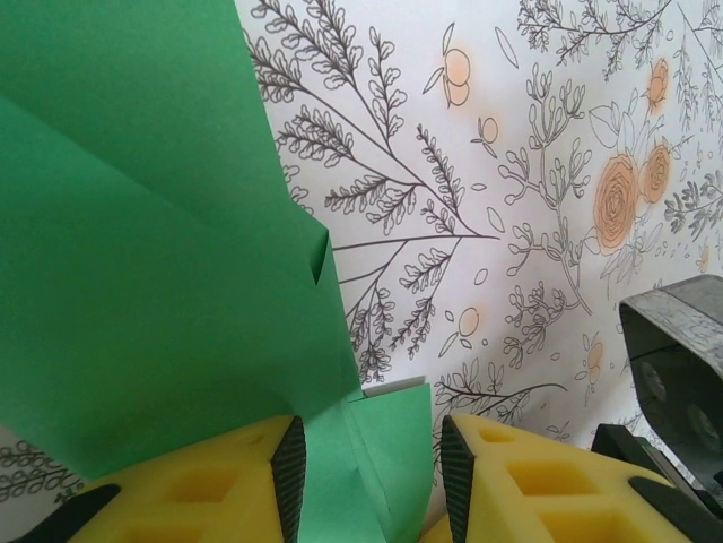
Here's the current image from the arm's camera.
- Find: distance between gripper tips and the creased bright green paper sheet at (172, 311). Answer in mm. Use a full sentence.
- The creased bright green paper sheet at (172, 311) is located 48 mm from the end effector's fingertips.
